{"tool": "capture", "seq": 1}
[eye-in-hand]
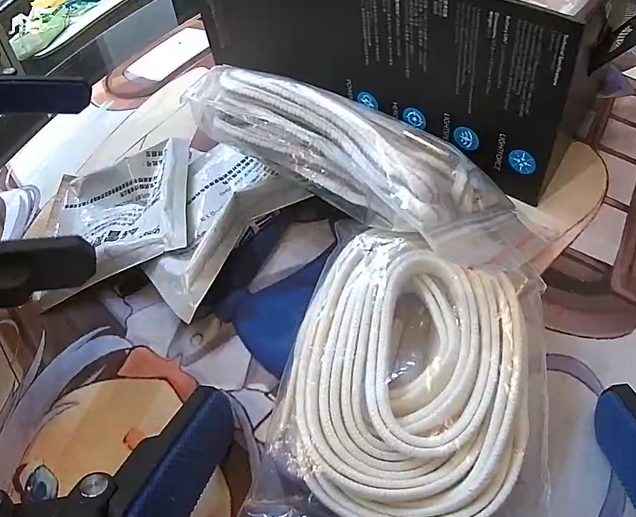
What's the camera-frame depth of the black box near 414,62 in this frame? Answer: 132 mm
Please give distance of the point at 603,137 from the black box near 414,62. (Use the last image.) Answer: 98 mm
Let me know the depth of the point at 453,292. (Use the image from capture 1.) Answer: 103 mm
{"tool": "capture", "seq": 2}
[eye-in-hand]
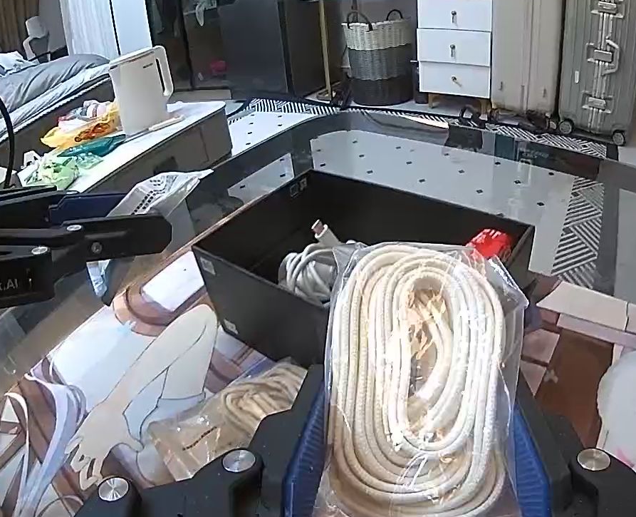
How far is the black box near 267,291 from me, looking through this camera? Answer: 229 mm
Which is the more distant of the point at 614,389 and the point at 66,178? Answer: the point at 66,178
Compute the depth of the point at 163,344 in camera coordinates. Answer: 309 mm
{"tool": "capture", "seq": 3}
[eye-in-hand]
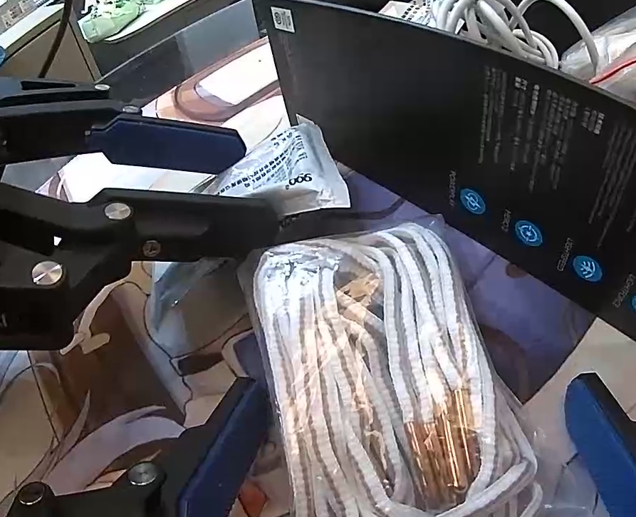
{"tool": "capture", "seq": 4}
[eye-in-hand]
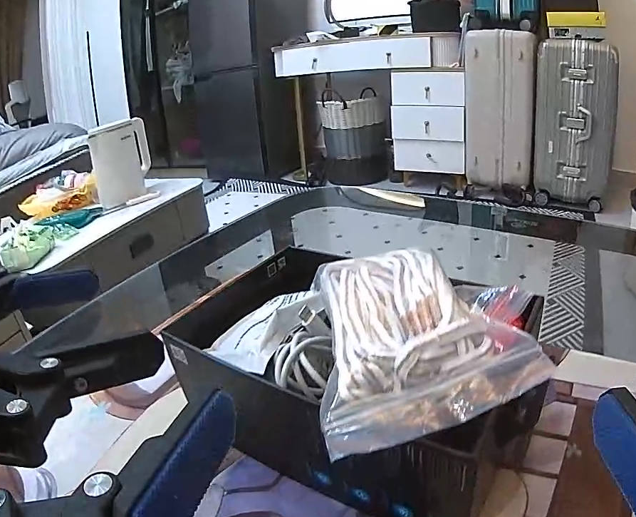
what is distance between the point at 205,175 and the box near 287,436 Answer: 2642 mm
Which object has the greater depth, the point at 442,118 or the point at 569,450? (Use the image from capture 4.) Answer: the point at 442,118
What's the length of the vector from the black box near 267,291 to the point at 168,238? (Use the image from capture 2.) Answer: 59 mm
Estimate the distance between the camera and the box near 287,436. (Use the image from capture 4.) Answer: 193 mm
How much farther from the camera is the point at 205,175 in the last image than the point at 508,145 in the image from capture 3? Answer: 2562 mm
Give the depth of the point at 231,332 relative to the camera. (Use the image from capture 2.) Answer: 298 mm
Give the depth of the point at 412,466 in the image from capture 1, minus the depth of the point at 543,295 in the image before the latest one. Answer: -31 mm
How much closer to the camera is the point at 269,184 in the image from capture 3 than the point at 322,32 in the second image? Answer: 2030 mm
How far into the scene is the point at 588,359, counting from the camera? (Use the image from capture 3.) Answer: 105 mm
